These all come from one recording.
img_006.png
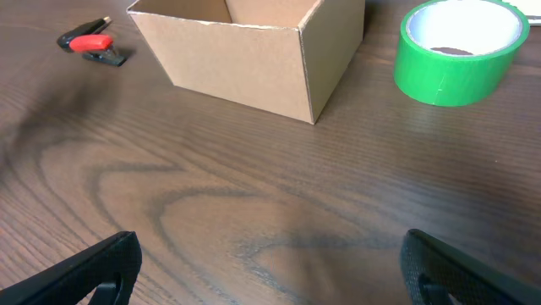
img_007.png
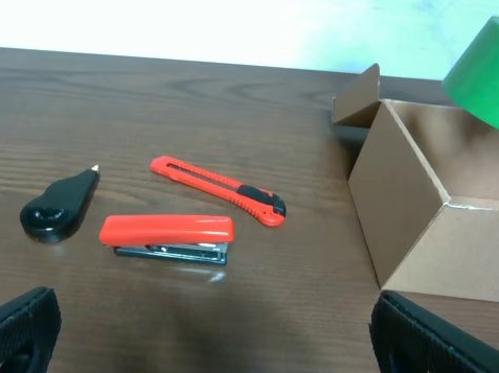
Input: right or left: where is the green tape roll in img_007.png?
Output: Right
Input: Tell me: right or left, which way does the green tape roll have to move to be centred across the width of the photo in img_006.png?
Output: Left
